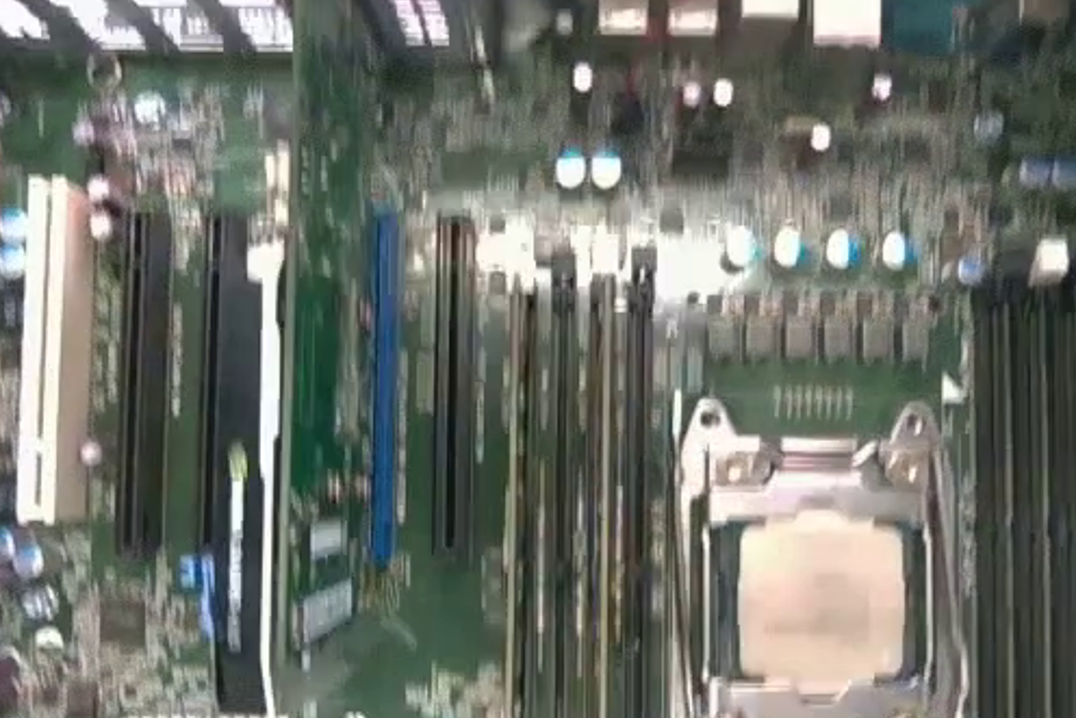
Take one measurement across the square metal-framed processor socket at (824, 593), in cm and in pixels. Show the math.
Actual size: about 7.3 cm
Edges: (680, 592), (956, 595)
Size in the image = sqrt((956 - 680)^2 + (595 - 592)^2) = 276 px
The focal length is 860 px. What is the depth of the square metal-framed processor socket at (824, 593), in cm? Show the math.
Distance = focal length * actual size / size in the image = 860 * 7.3 / 276 = 22.7 cm
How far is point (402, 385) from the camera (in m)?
0.229
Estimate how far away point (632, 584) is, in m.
0.226
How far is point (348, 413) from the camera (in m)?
0.193
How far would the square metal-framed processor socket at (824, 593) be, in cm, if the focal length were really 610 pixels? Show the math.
Distance = focal length * actual size / size in the image = 610 * 7.3 / 276 = 16.1 cm
